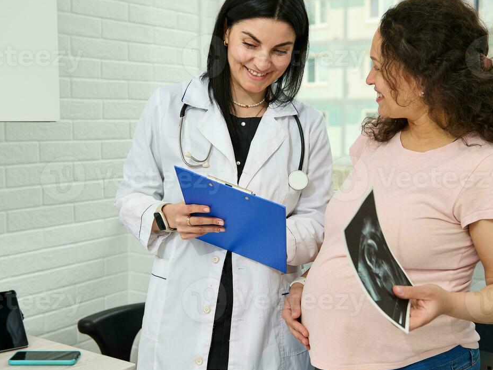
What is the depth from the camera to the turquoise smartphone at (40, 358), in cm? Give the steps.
Opposite edges: (9, 358), (79, 357)
Actual size parallel to the image plane: about 21.1 cm
Size in pixels = sqrt((79 - 9)^2 + (358 - 357)^2) = 70 px
Focal length: about 610 px
Depth = focal length * actual size / size in pixels = 610 * 21.1 / 70 = 183.9 cm
